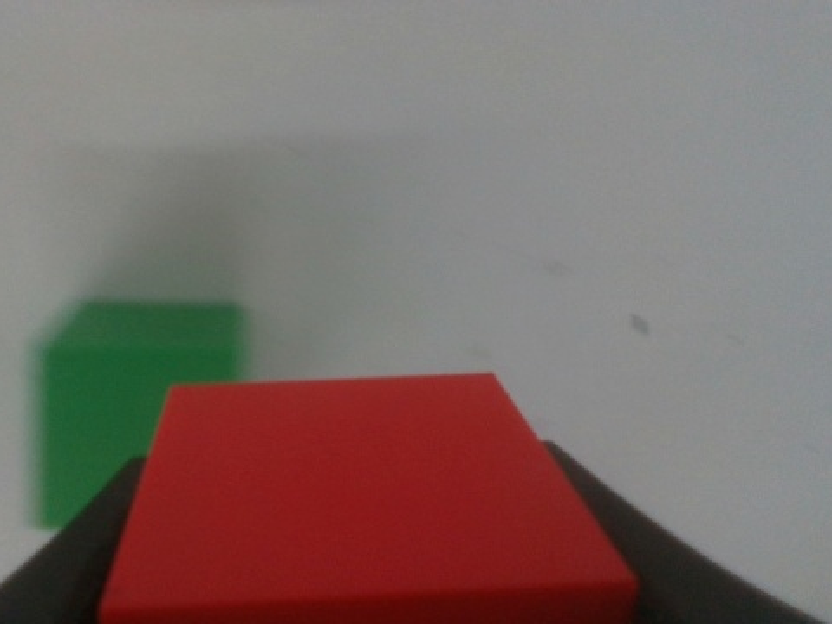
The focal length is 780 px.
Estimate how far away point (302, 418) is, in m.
0.10
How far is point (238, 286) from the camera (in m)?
0.24
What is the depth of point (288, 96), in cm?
22.6
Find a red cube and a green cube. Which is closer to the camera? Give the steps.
Red cube: pixel (354, 501), depth: about 8.6 cm
Green cube: pixel (127, 349), depth: about 19.2 cm
Depths: 8.6 < 19.2
Closer: red cube
